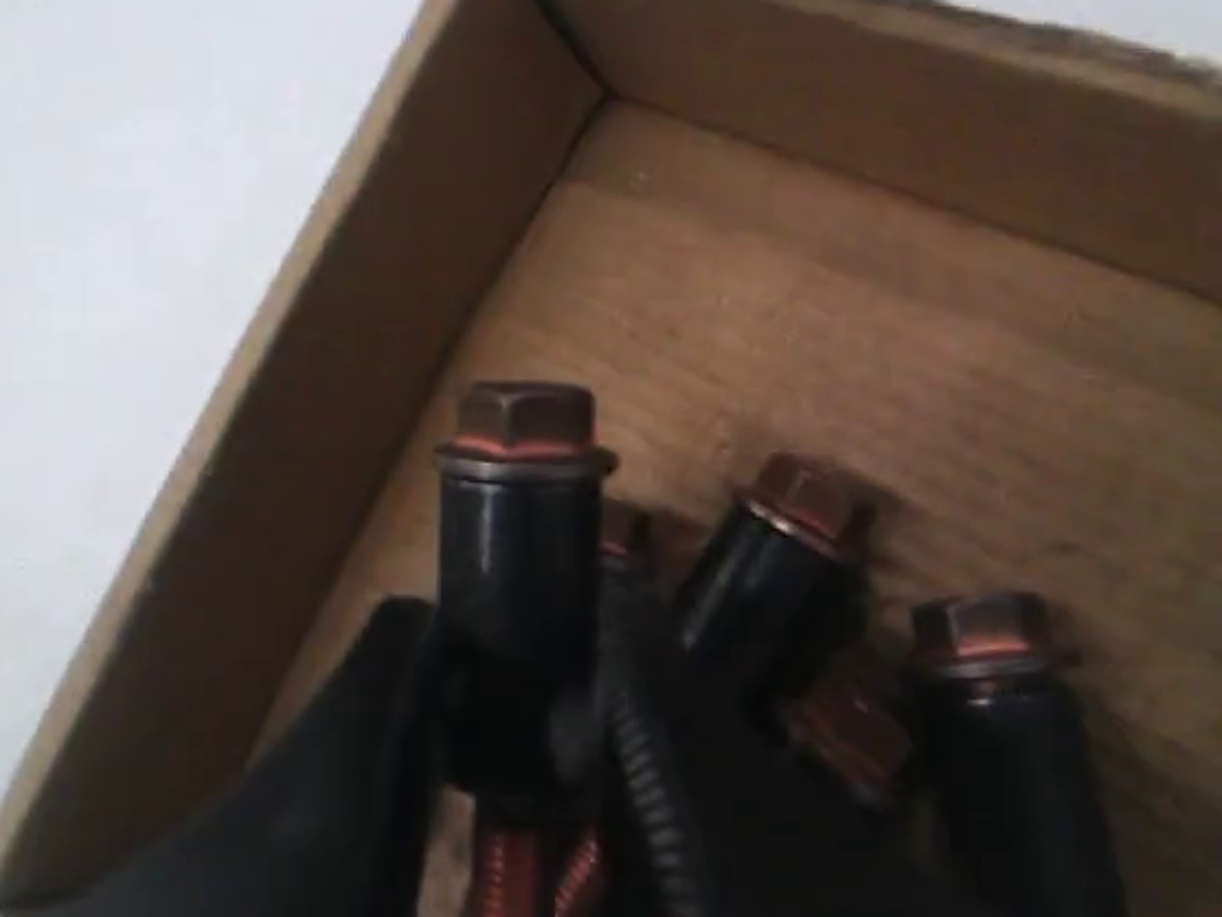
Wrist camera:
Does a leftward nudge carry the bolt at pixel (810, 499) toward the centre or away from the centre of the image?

toward the centre

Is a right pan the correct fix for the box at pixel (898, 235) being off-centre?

yes

